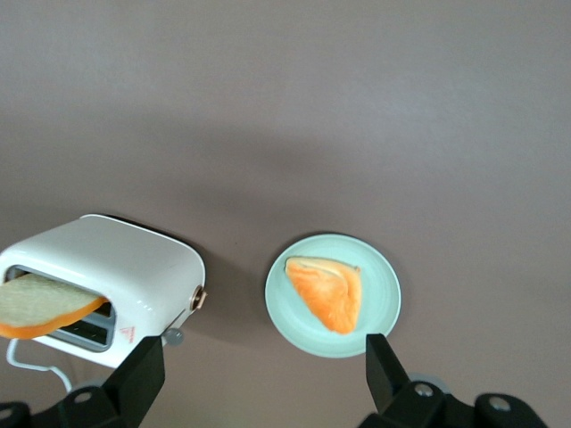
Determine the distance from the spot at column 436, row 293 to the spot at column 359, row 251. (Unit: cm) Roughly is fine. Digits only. 13
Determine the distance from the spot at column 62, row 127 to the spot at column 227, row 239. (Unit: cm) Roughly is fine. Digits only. 31
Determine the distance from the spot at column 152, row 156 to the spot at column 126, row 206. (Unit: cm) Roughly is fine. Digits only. 10
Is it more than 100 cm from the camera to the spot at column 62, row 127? No.
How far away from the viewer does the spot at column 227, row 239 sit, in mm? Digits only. 537
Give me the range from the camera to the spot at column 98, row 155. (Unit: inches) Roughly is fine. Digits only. 21
